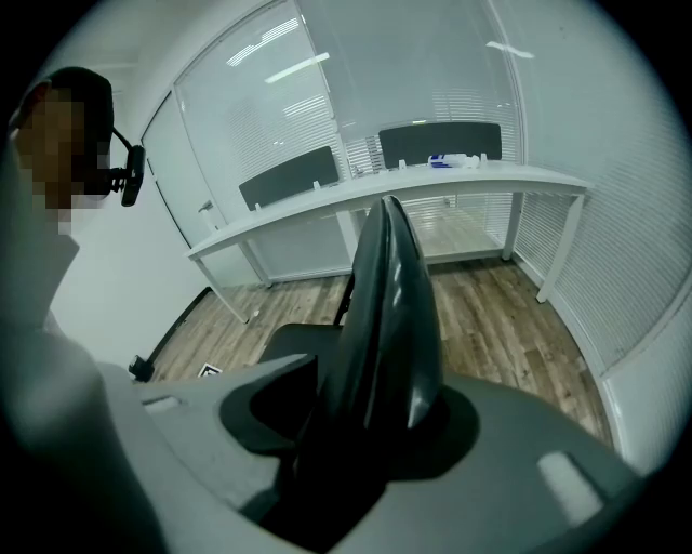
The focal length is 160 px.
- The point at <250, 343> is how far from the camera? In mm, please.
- I'd estimate 1089 mm.
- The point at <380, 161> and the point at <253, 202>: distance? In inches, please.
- Somewhere around 38.7 in.
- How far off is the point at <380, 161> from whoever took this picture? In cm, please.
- It's 86.8 cm away.
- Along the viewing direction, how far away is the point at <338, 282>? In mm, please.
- 1396 mm.
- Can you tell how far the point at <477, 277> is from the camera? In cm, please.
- Approximately 99.4 cm.
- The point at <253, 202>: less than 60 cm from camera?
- no
